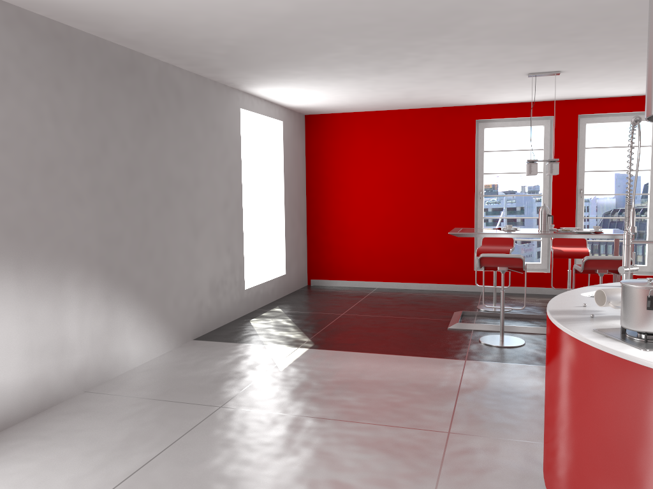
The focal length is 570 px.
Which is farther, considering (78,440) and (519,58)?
(519,58)

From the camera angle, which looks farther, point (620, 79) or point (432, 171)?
point (432, 171)

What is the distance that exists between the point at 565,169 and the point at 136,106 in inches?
218

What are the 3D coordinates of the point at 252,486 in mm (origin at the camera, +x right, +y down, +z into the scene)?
(-362, 1180, 2756)

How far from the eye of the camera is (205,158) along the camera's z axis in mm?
5732

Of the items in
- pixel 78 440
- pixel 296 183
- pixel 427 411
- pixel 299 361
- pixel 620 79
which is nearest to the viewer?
pixel 78 440

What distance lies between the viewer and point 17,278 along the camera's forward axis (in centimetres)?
354

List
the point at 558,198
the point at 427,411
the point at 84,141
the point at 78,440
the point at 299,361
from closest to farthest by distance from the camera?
the point at 78,440 < the point at 427,411 < the point at 84,141 < the point at 299,361 < the point at 558,198

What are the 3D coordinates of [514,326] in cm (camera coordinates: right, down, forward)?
(190, 84, 572)

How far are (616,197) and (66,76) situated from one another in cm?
669

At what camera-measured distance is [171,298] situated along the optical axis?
17.0 ft

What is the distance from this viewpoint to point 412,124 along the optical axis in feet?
26.5

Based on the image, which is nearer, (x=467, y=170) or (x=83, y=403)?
(x=83, y=403)

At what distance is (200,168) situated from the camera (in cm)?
564

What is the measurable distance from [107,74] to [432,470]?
3.59 meters

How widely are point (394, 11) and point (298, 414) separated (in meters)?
2.70

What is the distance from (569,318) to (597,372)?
0.42 metres

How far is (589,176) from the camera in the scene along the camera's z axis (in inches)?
297

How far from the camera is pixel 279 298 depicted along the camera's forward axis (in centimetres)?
768

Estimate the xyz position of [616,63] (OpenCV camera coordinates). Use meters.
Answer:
(2.72, -1.71, 5.31)

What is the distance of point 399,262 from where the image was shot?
27.2ft

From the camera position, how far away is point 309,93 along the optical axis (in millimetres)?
6735

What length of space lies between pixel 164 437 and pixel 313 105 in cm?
531
